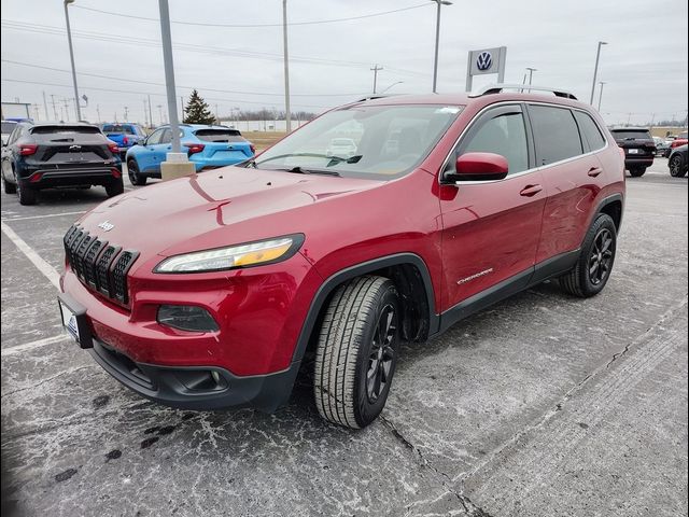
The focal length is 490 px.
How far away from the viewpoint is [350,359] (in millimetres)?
2137

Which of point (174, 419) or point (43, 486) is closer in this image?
point (43, 486)

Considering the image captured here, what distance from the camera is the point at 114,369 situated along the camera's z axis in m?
2.16

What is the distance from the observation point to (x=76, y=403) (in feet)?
8.62

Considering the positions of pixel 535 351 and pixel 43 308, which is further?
pixel 43 308

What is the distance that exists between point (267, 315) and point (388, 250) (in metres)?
0.67

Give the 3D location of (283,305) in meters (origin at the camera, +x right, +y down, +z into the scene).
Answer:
(-0.24, 0.18, 1.92)

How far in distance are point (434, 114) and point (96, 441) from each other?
8.34 ft

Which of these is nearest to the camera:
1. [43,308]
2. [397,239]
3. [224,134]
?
[397,239]

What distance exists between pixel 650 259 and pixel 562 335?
9.95 feet

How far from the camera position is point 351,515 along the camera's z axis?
1.89 meters

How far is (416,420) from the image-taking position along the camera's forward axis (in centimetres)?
251

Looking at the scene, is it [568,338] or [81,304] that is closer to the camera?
[81,304]

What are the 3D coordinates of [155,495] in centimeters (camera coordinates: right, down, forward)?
(-76, 95, 197)

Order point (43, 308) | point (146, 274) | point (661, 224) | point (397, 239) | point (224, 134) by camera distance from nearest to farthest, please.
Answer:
point (146, 274)
point (397, 239)
point (43, 308)
point (661, 224)
point (224, 134)

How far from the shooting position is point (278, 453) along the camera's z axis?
7.31ft

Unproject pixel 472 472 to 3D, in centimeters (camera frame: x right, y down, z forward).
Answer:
(55, 93, 213)

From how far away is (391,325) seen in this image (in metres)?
2.46

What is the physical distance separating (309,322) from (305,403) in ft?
2.67

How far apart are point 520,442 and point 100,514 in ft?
5.99

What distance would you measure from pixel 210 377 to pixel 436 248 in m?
1.27

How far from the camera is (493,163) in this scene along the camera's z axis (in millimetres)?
2527

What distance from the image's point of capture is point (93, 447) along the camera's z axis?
226 cm
